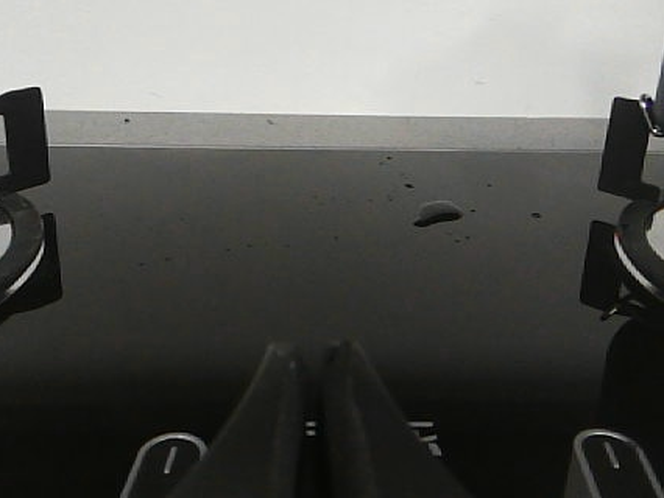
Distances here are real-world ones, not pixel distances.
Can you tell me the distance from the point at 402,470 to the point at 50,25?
1.701ft

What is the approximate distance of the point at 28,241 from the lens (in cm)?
34.3

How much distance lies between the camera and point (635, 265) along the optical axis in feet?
1.11

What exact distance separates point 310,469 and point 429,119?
47.6 cm

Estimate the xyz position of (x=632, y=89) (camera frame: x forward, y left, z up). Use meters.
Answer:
(0.573, -0.224, 0.119)

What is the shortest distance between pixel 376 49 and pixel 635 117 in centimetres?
22.3

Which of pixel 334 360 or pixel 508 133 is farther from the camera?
pixel 508 133

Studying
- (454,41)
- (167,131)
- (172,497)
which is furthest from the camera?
(454,41)

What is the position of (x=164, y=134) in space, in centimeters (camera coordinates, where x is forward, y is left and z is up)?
(51.1, 11.3, 7.7)

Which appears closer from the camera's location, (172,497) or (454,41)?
(172,497)

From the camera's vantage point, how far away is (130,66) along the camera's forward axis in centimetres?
54.1

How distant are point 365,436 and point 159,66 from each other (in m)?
0.50

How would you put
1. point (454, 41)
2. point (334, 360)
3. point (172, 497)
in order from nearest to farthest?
point (172, 497) → point (334, 360) → point (454, 41)

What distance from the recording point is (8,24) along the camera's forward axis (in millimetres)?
521

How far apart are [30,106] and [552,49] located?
14.47 inches

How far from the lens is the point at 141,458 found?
0.18 meters

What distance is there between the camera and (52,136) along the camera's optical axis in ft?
1.64

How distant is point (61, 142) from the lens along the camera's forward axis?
0.49 metres

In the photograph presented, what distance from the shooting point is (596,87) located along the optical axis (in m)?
0.57

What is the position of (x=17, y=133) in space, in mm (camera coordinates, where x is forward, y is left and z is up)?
(372, 154, 57)

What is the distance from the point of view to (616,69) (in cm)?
56.5

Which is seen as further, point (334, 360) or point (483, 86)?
point (483, 86)

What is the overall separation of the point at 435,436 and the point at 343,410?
0.537ft
